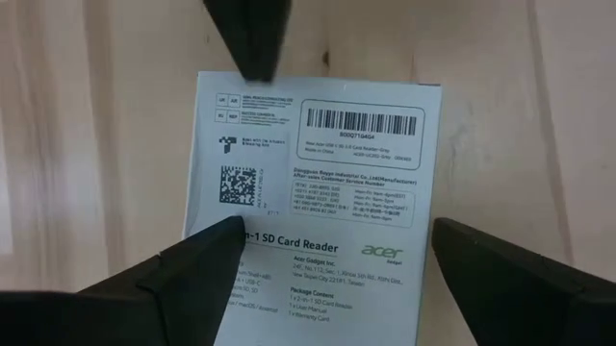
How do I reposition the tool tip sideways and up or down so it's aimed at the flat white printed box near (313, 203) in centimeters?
Move 0.9cm left and 0.9cm up to align with the flat white printed box near (313, 203).
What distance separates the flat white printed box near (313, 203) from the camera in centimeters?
Approximately 10.5cm.
